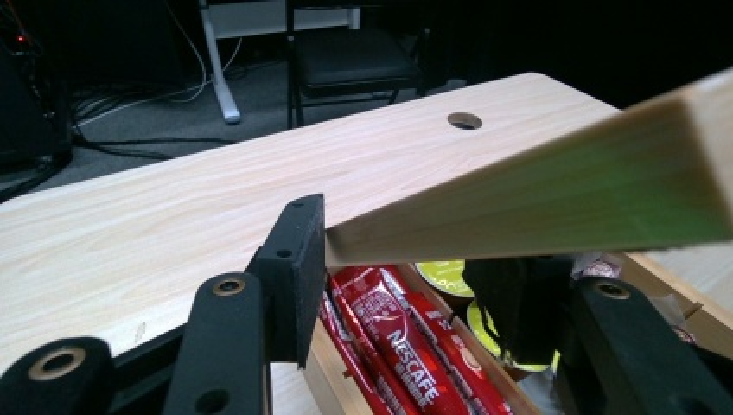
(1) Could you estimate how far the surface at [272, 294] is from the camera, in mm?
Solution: 75 mm.
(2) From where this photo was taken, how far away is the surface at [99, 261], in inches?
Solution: 12.7 in.
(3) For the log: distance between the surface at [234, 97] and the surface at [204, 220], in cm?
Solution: 171.3 cm.
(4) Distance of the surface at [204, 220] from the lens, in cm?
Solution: 36.6 cm.
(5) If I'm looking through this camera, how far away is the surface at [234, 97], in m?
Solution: 1.897 m.
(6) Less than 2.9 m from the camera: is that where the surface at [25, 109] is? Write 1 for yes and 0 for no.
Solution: 1
